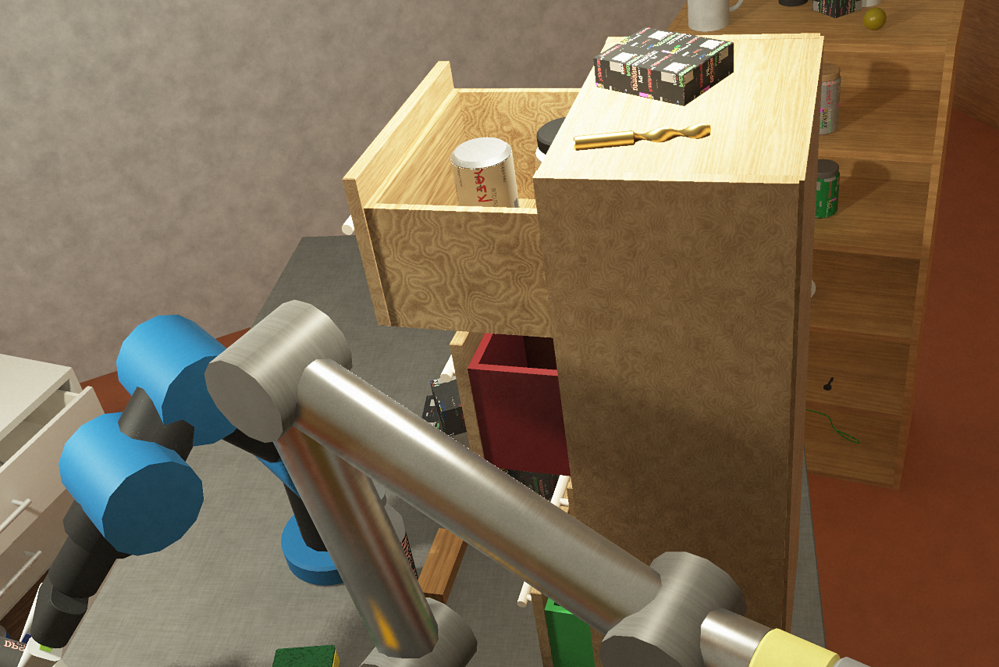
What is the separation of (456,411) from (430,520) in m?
0.217

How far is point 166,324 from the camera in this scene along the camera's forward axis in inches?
45.75

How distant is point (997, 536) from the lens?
2452mm

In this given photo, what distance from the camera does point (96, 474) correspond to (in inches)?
41.64

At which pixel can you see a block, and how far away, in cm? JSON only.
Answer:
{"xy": [442, 565], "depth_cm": 134.6}

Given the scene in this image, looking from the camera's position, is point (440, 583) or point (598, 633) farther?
point (440, 583)

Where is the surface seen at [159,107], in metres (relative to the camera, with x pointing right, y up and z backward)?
(-1.000, 0.665, -3.094)

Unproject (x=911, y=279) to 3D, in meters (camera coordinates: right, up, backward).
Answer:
(0.986, 0.130, -2.518)

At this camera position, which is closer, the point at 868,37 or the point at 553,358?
the point at 553,358

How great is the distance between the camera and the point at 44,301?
10.708 ft

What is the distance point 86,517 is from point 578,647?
0.538m

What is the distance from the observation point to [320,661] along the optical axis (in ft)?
4.065

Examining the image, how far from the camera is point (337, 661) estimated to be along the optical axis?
1261 millimetres

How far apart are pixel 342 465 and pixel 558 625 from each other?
36.5cm

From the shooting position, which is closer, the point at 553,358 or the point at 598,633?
the point at 553,358

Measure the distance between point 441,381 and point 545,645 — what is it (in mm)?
358

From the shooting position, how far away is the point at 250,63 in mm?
3129

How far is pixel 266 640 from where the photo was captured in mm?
1314

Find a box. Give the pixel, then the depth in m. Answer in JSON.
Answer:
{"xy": [664, 65], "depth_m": 0.852}
